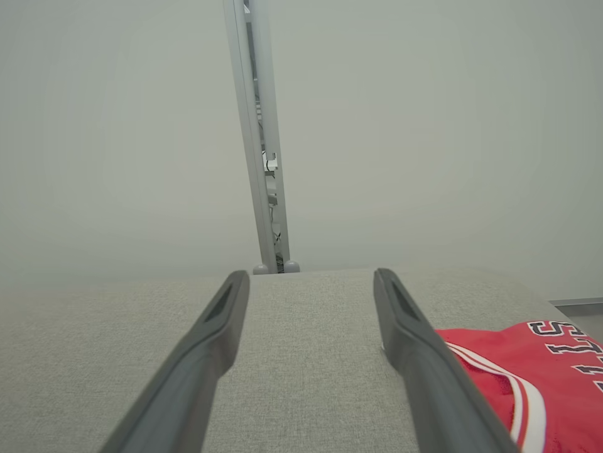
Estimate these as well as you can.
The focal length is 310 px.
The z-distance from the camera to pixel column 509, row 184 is 27.5 inches.
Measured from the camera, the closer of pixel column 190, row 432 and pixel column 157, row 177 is pixel column 190, row 432.
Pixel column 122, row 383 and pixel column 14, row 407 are 3.5 inches apart.
